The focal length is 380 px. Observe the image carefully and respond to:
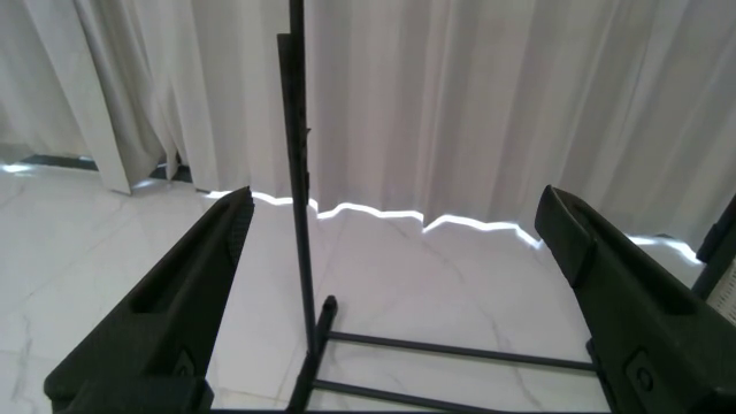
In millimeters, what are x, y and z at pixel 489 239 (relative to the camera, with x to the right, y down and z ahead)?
(461, 110, 1409)

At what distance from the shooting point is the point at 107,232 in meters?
1.321

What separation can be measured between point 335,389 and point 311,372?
68 millimetres

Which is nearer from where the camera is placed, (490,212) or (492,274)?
(492,274)

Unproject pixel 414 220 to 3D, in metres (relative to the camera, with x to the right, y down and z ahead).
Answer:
(0.188, 0.038, 1.491)

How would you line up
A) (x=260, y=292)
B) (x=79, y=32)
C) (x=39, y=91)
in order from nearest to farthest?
1. (x=260, y=292)
2. (x=79, y=32)
3. (x=39, y=91)

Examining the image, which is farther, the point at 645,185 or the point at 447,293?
the point at 645,185

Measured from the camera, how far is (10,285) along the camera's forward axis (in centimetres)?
109.0

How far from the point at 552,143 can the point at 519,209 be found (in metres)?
0.295

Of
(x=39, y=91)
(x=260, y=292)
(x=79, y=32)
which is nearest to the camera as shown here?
(x=260, y=292)

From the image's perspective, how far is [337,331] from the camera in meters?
0.998

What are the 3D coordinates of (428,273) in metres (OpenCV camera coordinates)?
(0.202, 0.207, 1.236)

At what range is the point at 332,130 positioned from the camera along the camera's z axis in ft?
4.603

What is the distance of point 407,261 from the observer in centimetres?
128.3

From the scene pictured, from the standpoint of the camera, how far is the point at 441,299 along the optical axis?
44.80 inches

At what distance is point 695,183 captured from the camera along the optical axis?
4.334ft

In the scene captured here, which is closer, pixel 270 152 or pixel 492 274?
pixel 492 274

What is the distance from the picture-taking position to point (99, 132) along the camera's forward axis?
1.424 metres

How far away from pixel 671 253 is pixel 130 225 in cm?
202.9

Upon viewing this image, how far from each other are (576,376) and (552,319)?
19.2 cm

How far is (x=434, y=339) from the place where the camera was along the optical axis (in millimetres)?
1012

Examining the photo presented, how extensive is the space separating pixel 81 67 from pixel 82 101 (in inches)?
5.02

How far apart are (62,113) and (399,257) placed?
4.925 ft
